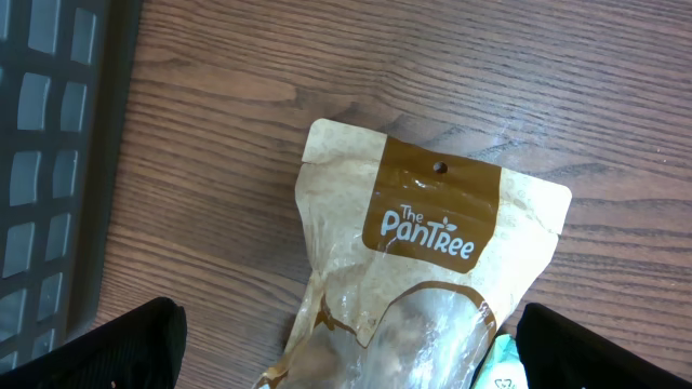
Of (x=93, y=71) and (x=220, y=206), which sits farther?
(x=220, y=206)

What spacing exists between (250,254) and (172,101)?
0.113 m

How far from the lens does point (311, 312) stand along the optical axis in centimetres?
21.4

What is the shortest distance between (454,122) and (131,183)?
21.7 centimetres

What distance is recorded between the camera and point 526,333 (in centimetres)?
9.2

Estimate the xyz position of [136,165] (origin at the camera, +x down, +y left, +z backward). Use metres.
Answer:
(-0.020, 0.144, -0.238)

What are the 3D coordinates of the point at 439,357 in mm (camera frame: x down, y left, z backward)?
(93, -53, -201)

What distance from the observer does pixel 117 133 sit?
0.230 metres

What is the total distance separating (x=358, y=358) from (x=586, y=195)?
0.158m

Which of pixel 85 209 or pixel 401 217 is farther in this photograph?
pixel 85 209

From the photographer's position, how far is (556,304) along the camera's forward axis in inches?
8.26

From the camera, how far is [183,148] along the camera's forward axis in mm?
232

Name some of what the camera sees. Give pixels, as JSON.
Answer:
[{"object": "grey wire basket", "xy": [54, 162]}]

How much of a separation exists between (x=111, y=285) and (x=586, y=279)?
0.317 metres

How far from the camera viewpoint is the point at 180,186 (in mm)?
236

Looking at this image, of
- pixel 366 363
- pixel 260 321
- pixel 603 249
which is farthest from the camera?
pixel 260 321

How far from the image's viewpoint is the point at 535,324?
0.087 m

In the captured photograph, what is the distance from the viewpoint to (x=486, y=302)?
0.201m
